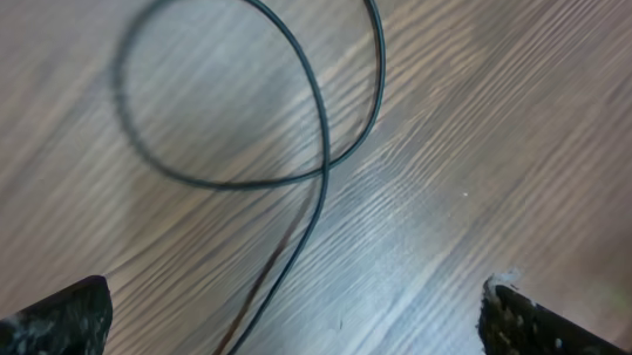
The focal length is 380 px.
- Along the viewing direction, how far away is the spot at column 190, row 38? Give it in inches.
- Roughly 9.4 inches.
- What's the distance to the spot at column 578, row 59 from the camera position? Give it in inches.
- It's 11.7 inches away.
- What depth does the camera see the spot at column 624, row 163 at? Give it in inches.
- Somewhere near 12.7 inches.
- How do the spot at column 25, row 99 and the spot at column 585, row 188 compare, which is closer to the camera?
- Looks like the spot at column 25, row 99.
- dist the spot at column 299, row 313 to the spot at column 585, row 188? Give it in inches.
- Somewhere around 10.0 inches.
